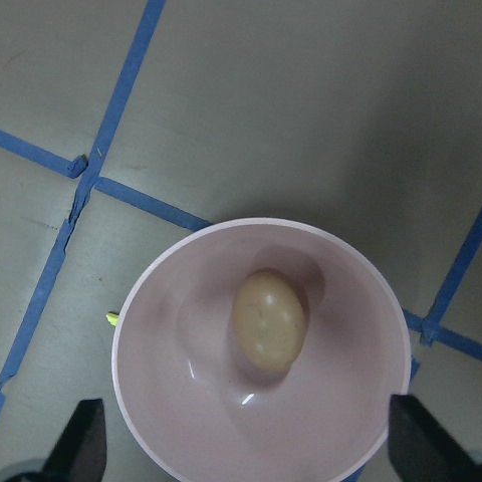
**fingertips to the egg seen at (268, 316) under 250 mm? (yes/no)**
Yes.

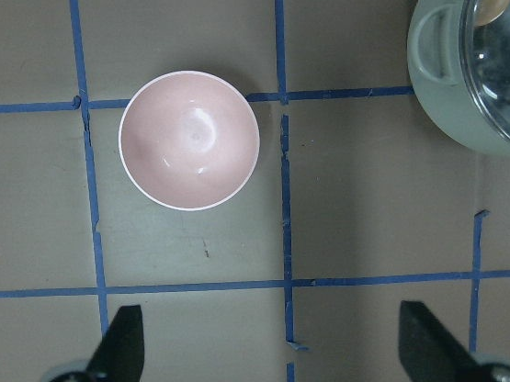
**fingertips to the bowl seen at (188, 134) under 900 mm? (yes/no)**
Yes.

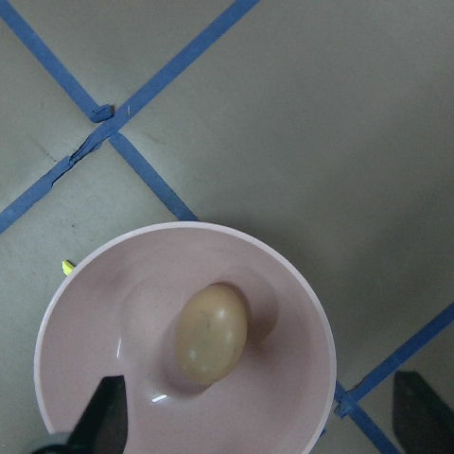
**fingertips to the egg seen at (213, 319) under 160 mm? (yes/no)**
Yes.

